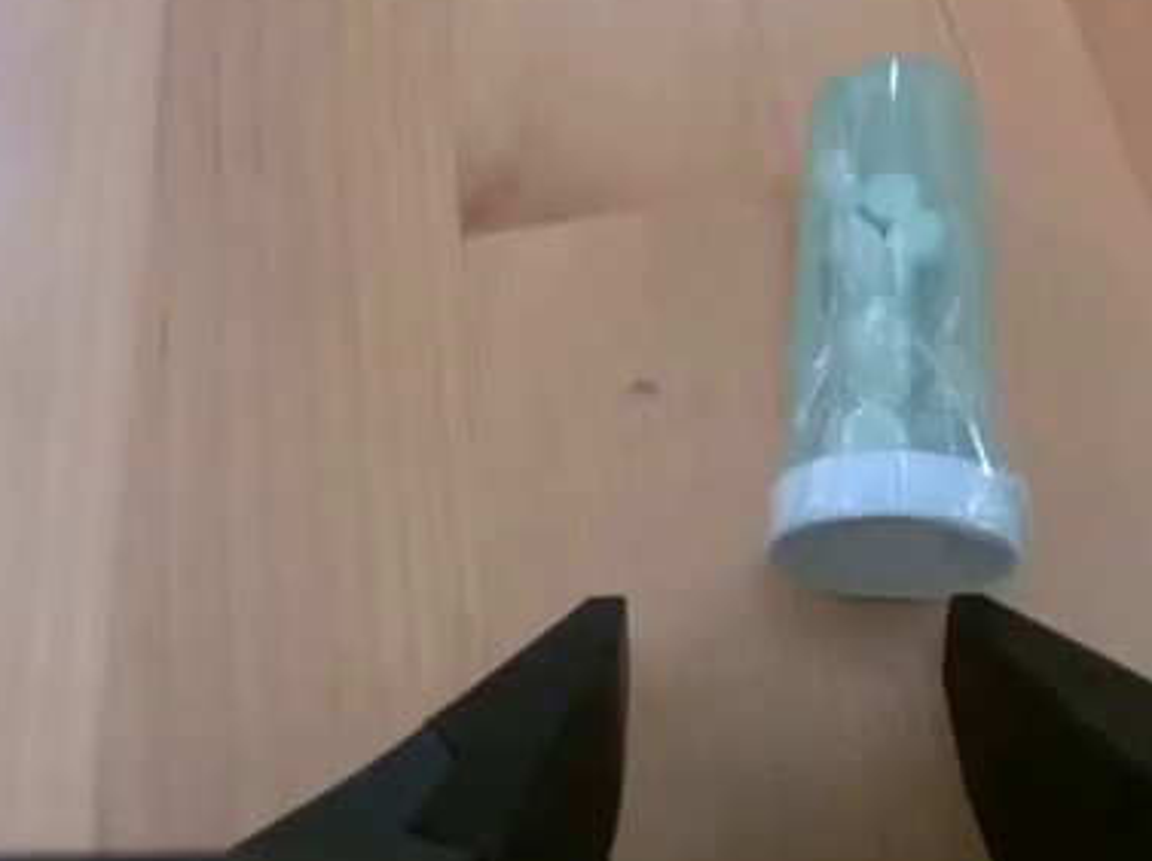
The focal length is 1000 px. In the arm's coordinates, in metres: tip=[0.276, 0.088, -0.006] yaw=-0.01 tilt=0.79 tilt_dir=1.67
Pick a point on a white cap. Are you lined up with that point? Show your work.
White cap: at (899, 523)
Going straight down, the gripper lands at: (812, 664)
Offset right in the image ≈ 0.009 m
Offset up in the image ≈ 0.008 m
Image right, in the arm's axes = (cos(yaw), sin(yaw)) = (cos(-0.01), sin(-0.01)) = (1.000, -0.010)
Image up, in the arm's axes = (-sin(yaw), cos(yaw)) = (0.010, 1.000)
Move = offset right * image right + offset up * image up = 0.009 * (1.000, -0.010) + 0.008 * (0.010, 1.000) = (0.009, 0.008) m
Goal = tip + move = (0.276, 0.088) + (0.009, 0.008) = (0.285, 0.096) m
Length of the move = sqrt(0.009^2 + 0.008^2) = 0.012 m
Lined up (within 0.02 m)? 0.012 < 0.02, so yes
